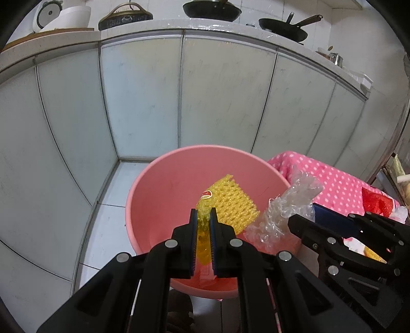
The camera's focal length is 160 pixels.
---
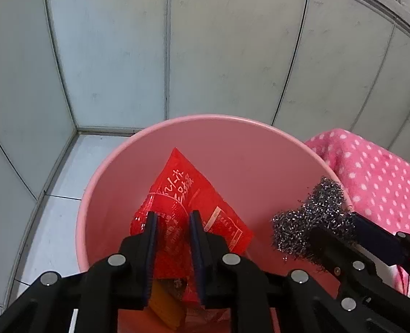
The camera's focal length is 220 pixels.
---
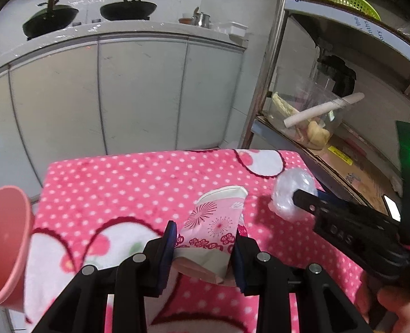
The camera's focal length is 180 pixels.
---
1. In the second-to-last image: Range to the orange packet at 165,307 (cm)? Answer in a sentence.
In camera coordinates, the orange packet at 165,307 has a depth of 24.2 centimetres.
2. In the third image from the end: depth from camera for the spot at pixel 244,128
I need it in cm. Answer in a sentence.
The camera is separated from the spot at pixel 244,128 by 74.4 centimetres.
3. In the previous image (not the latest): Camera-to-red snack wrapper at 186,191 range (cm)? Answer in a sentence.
Looking through the camera, the red snack wrapper at 186,191 is about 13.8 centimetres away.
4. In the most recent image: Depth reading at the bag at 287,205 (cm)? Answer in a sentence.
The z-distance from the camera to the bag at 287,205 is 17.5 centimetres.
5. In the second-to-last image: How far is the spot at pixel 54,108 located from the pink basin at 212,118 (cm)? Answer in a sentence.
The estimated distance from the pink basin at 212,118 to the spot at pixel 54,108 is 66.1 centimetres.
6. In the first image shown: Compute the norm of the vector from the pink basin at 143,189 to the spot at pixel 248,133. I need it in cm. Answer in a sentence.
A string stretched from the pink basin at 143,189 to the spot at pixel 248,133 would measure 68.4 centimetres.
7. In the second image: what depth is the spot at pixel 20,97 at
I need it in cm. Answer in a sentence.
The depth of the spot at pixel 20,97 is 42.2 centimetres.
